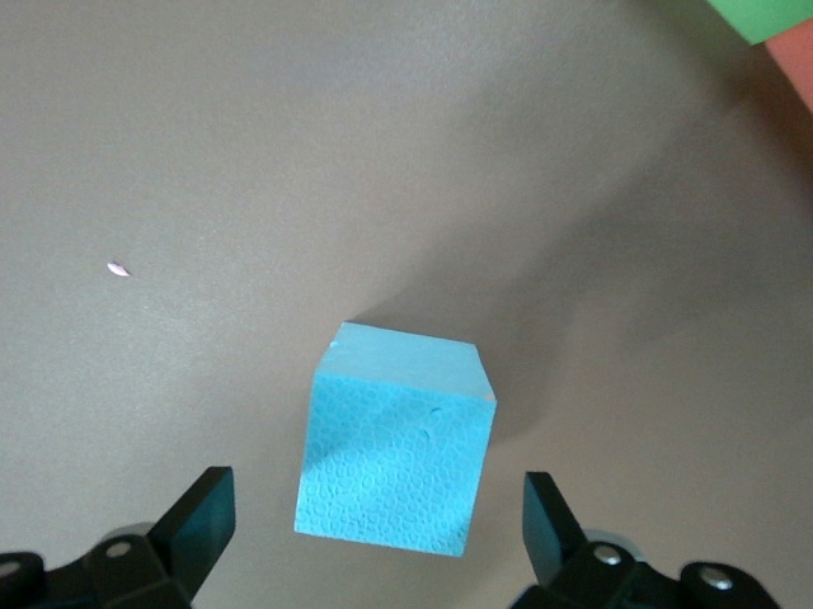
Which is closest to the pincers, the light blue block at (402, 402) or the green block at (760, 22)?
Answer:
The light blue block.
